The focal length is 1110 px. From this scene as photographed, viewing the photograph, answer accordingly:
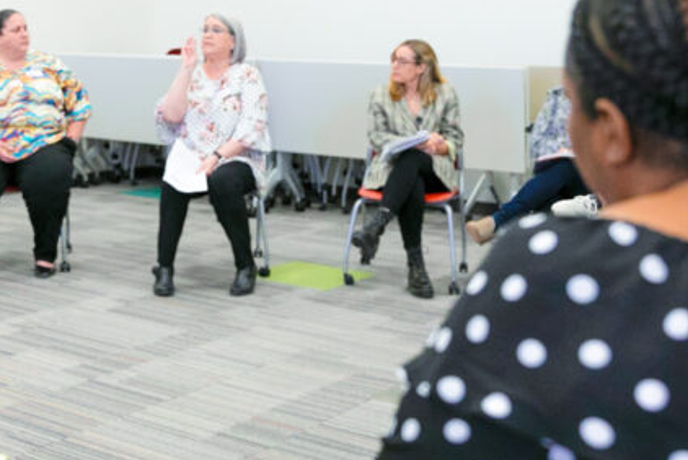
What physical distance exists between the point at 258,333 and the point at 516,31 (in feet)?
11.2

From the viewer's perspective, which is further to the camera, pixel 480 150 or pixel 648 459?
pixel 480 150

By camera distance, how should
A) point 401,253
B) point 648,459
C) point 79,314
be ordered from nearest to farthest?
1. point 648,459
2. point 79,314
3. point 401,253

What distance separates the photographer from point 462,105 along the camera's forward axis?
5.89 m

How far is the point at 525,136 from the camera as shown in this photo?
19.2 feet

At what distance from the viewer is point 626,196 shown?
101cm

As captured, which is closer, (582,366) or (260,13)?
(582,366)

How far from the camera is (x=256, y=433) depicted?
299cm

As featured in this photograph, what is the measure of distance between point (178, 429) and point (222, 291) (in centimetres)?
162

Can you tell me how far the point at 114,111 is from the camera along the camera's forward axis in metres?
6.87

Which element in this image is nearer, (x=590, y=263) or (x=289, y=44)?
(x=590, y=263)

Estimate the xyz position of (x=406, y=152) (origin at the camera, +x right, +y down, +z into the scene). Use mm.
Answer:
(255, -323, 4656)

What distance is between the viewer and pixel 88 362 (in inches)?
139

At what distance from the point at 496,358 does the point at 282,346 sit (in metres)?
2.97

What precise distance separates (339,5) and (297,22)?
1.12ft

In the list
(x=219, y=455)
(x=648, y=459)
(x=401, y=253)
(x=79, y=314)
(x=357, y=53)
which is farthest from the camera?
(x=357, y=53)

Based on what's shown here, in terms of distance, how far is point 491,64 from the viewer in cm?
680

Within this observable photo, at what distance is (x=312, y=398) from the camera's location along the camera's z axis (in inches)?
129

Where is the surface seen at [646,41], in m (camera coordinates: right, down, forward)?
(0.25, -0.16, 0.94)

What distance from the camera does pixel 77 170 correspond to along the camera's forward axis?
732cm

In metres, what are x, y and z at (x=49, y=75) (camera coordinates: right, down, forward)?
(-1.31, -0.69, 4.84)

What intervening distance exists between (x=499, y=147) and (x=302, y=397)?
288 centimetres

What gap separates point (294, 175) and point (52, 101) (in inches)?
87.2
